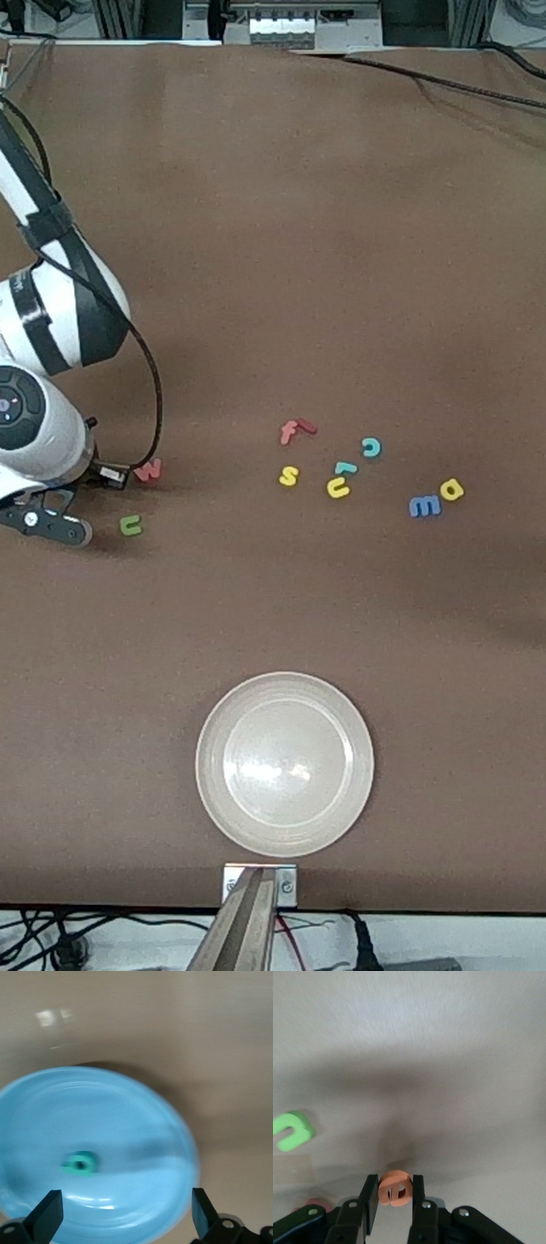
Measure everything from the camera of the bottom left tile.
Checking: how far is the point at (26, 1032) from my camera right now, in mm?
Approximately 184 mm
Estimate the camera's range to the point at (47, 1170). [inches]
Approximately 8.9 in
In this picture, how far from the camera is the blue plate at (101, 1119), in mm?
Approximately 201 mm
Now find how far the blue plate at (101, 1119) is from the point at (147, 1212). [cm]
Approximately 11.3 cm
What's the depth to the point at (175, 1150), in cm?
Approximately 20.1 cm
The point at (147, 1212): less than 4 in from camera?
No
